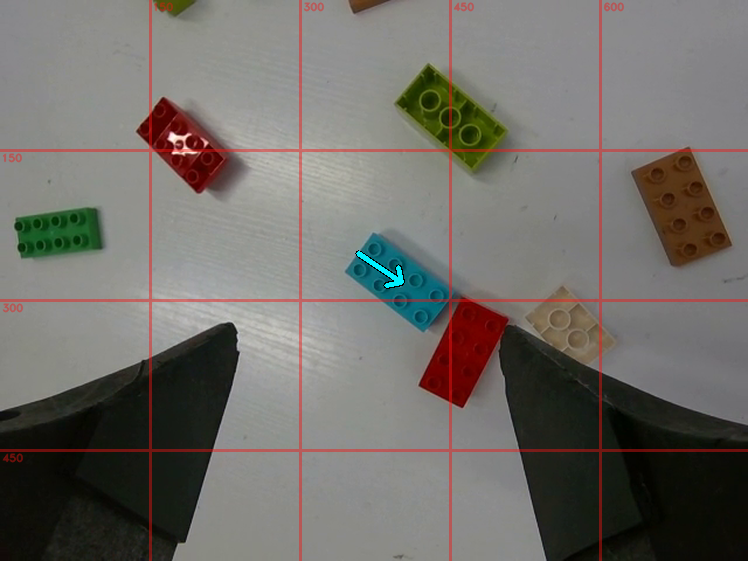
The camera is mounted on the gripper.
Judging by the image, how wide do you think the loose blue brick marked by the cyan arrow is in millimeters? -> 32
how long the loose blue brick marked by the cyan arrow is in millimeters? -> 64
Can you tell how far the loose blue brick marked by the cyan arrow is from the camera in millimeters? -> 286
